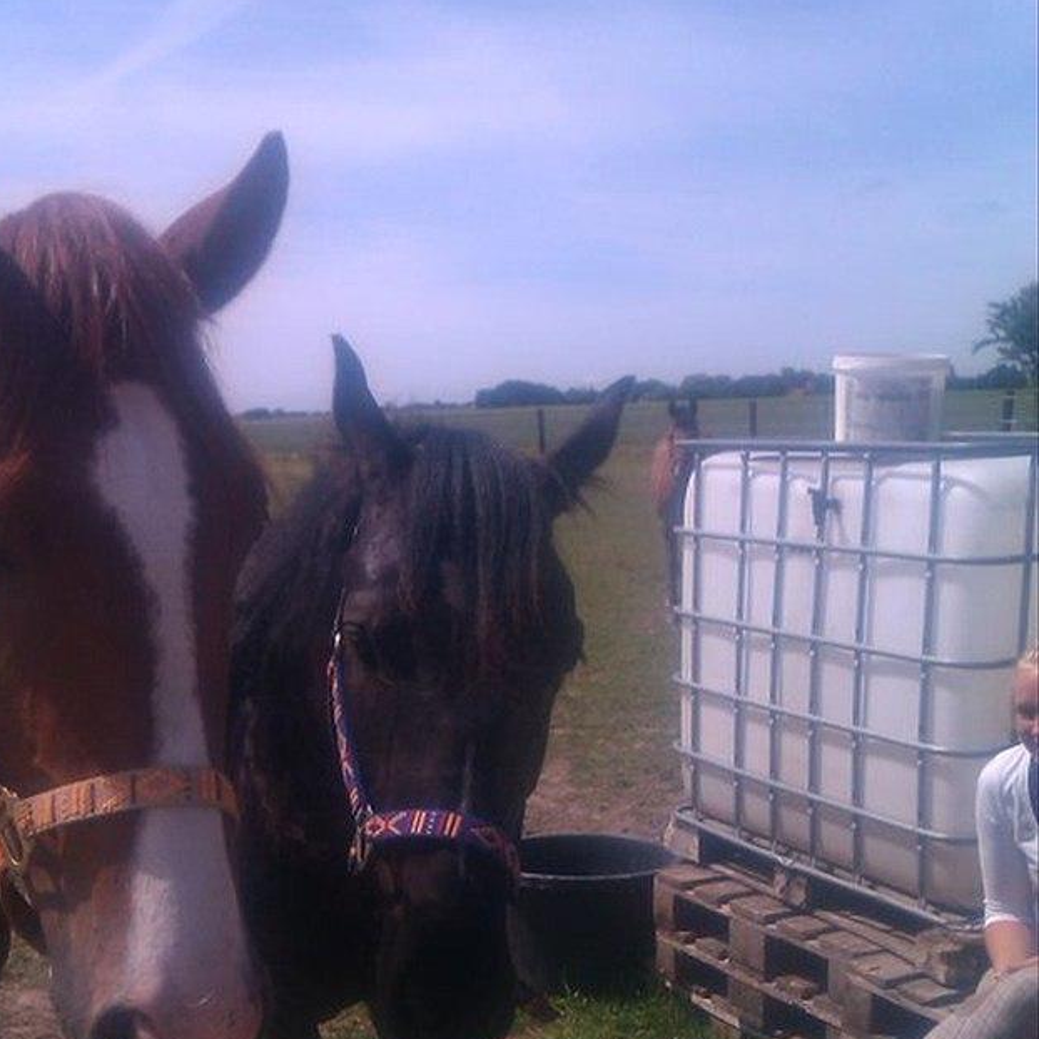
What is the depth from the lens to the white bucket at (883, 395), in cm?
425.4
